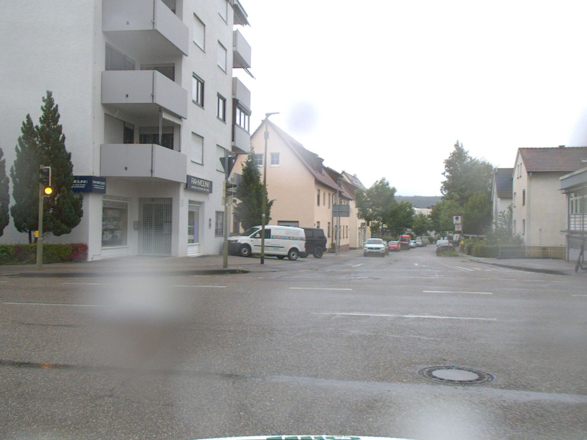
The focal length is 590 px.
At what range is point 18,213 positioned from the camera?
20.1 metres

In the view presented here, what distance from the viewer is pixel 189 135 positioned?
27515 mm

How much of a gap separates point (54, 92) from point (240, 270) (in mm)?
9860

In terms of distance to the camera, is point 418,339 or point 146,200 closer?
point 418,339

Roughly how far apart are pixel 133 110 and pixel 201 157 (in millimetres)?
5463

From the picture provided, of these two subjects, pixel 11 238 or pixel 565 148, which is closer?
pixel 11 238

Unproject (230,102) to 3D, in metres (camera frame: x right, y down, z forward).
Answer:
(-3.71, -6.57, 34.70)

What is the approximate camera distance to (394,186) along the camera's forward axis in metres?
62.3

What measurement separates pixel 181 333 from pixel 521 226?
56.9 meters

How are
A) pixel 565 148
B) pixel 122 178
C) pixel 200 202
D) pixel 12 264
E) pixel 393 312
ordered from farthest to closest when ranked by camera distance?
pixel 565 148, pixel 200 202, pixel 122 178, pixel 12 264, pixel 393 312

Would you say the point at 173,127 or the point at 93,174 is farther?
the point at 173,127

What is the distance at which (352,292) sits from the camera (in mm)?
12604

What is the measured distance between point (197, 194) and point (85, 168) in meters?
7.20

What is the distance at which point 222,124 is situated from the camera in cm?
3320

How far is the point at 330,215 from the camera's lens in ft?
201

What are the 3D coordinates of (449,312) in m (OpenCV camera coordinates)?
(2.58, 1.45, 9.84)

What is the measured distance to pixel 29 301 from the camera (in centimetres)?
1147

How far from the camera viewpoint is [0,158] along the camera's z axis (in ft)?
64.8

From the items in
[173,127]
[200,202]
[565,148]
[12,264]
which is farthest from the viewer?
[565,148]

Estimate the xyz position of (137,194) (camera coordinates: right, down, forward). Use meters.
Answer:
(-7.04, -1.07, 26.62)

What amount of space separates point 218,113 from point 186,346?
26.1m

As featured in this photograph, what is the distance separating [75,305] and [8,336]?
8.74 ft

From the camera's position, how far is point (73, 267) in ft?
62.4
